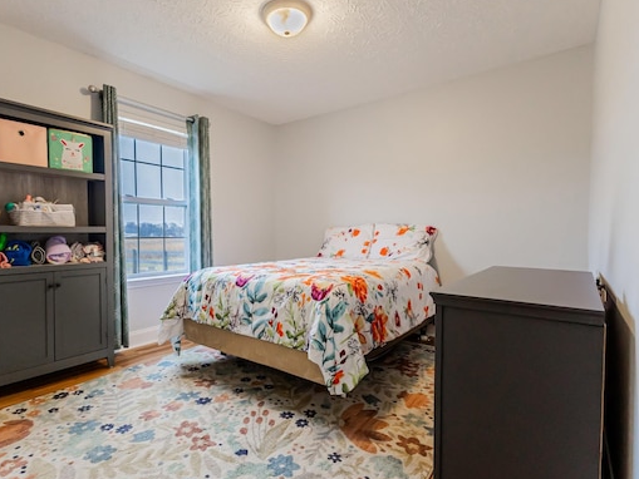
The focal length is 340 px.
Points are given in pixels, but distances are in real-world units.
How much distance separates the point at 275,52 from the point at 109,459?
2823 mm

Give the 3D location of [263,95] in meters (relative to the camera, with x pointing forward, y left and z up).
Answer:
(3.57, 0.62, 1.54)

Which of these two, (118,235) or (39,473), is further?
(118,235)

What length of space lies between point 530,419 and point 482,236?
250cm

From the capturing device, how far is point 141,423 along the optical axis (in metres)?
1.78

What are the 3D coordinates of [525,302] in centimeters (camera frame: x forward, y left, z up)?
(106, -59, -18)

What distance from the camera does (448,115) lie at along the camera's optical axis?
3.47m

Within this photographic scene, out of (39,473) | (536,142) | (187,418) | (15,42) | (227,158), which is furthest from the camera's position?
(227,158)

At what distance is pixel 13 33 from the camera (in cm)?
220

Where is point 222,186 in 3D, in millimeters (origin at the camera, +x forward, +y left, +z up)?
(3856, 1133, 621)

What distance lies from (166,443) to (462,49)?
3.35 metres

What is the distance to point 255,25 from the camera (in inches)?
91.1

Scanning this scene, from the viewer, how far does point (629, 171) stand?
125cm

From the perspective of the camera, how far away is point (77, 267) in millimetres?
2326

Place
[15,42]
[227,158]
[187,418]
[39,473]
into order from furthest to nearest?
[227,158] > [15,42] > [187,418] > [39,473]

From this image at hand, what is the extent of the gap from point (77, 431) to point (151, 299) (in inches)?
63.3

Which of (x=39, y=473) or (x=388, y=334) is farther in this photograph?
(x=388, y=334)

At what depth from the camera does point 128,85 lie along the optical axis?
2.90 meters

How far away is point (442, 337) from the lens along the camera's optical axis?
119 cm

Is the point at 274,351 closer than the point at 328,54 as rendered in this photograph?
Yes

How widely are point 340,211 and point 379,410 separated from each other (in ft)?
8.23

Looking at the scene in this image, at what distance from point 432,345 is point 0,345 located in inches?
127

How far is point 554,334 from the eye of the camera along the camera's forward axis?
41.2 inches
